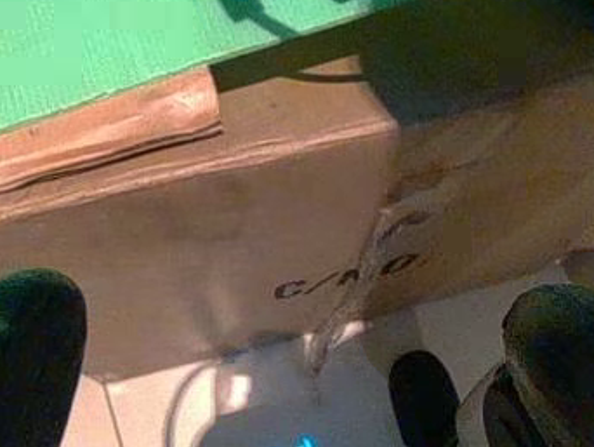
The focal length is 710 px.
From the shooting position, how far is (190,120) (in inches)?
10.26

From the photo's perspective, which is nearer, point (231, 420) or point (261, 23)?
point (261, 23)

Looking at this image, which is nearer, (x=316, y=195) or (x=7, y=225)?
(x=7, y=225)

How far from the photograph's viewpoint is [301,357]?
0.720 m

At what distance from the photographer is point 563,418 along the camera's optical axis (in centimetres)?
9.2

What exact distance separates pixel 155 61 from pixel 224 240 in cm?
10.7

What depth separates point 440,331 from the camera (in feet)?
2.413

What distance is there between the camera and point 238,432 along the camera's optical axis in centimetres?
69.0

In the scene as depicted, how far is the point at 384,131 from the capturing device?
0.273 m

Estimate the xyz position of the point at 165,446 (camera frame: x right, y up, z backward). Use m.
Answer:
(-0.131, -0.222, -0.682)

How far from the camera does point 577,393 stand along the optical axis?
88 mm

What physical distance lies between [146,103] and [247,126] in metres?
0.038

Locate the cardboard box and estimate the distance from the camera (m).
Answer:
(266,202), 0.306 m

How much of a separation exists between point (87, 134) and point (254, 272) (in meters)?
0.183

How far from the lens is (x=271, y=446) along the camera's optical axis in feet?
2.259

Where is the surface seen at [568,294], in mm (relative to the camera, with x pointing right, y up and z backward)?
(36, -10, -96)

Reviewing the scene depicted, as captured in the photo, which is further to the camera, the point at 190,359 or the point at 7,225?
the point at 190,359
